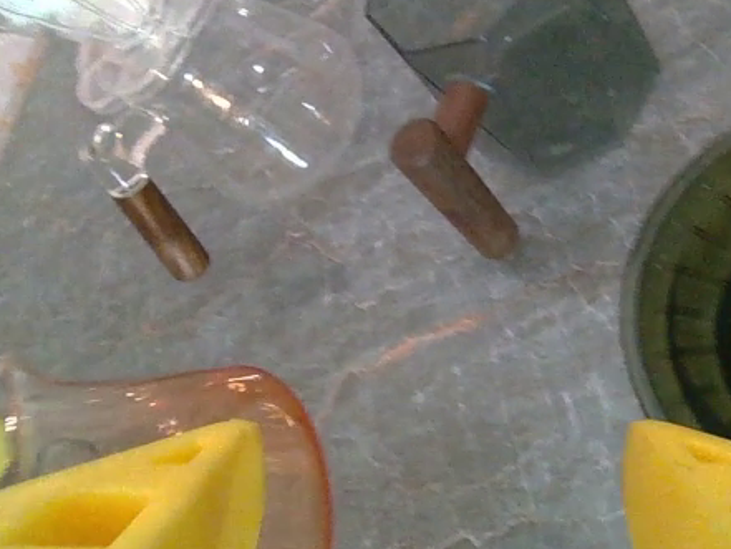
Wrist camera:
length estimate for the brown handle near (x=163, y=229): 5.6 cm
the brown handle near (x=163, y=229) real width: 2.1 cm
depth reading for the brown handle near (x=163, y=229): 32.7 cm
